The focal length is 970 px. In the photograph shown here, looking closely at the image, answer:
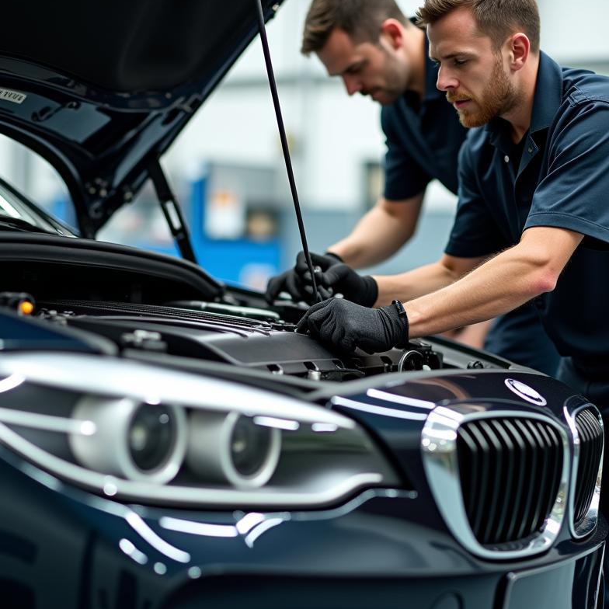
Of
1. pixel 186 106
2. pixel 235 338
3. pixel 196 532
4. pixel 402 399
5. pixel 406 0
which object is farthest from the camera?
pixel 406 0

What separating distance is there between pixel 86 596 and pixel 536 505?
0.66 metres

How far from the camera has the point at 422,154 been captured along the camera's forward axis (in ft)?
9.35

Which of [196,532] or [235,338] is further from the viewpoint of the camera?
[235,338]

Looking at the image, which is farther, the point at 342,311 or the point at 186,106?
the point at 186,106

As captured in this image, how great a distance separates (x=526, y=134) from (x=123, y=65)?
3.03 ft

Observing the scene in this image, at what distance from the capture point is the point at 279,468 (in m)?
1.14

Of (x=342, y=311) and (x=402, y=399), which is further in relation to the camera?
(x=342, y=311)

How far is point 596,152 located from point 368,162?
923 centimetres

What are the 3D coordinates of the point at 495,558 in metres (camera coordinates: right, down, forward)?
(0.25, 0.33, 1.23)

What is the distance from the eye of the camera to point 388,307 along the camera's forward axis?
5.67ft

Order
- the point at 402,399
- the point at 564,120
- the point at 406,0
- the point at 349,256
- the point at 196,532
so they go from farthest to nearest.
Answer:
1. the point at 406,0
2. the point at 349,256
3. the point at 564,120
4. the point at 402,399
5. the point at 196,532

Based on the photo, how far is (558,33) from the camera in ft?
28.8

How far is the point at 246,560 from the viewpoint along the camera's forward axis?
1.03 m

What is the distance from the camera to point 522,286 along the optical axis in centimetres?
171

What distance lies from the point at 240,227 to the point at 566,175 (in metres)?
9.37

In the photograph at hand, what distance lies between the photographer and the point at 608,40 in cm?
849

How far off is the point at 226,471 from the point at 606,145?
40.3 inches

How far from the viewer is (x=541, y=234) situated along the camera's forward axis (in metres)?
1.72

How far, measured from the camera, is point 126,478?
104 cm

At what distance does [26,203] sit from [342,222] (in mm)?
8655

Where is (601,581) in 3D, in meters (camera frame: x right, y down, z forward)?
(0.49, 0.46, 1.58)

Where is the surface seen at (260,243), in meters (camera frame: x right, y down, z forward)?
(-0.49, -0.68, 10.82)
